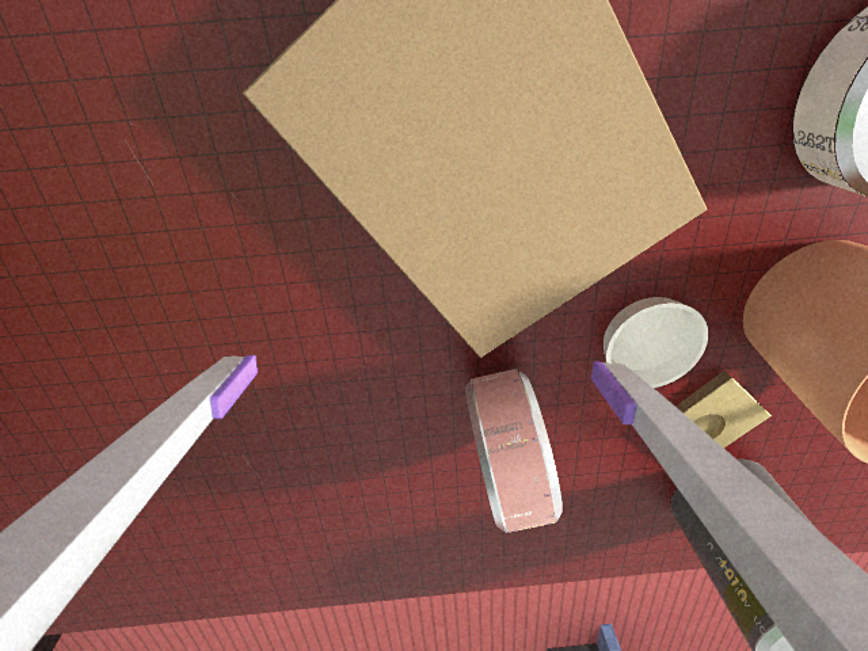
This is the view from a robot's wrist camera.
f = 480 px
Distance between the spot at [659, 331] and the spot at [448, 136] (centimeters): 17.5 centimeters
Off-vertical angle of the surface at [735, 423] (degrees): 90 degrees
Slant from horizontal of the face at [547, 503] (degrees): 3 degrees
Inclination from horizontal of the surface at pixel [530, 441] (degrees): 47 degrees
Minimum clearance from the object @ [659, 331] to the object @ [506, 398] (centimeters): 4.9 centimeters
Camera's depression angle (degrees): 59 degrees
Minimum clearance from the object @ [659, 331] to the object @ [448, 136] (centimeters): 3.7 centimeters
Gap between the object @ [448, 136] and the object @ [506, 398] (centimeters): 1.2 centimeters
